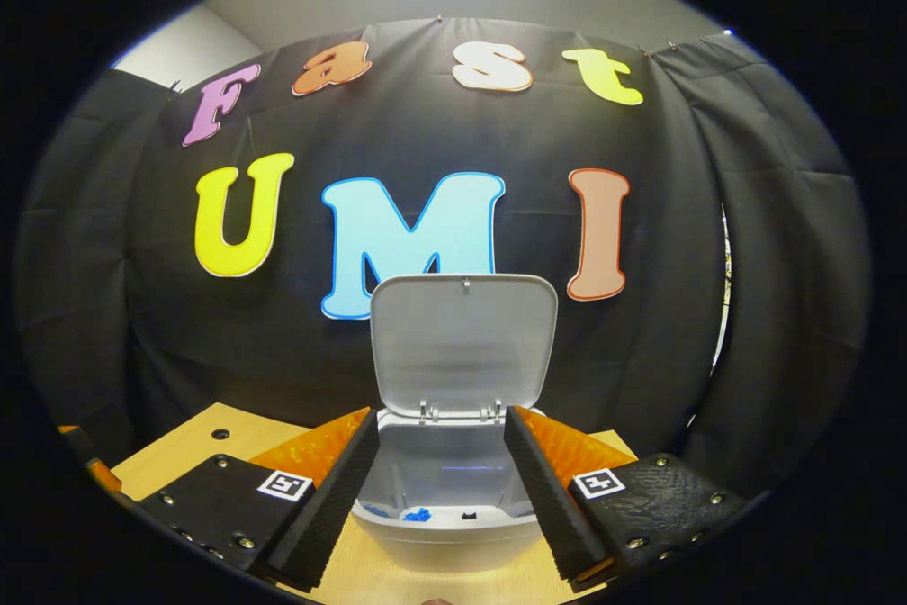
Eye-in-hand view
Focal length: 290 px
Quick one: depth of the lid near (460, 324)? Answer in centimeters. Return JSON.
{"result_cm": 28.1}
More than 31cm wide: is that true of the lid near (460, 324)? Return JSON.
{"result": false}
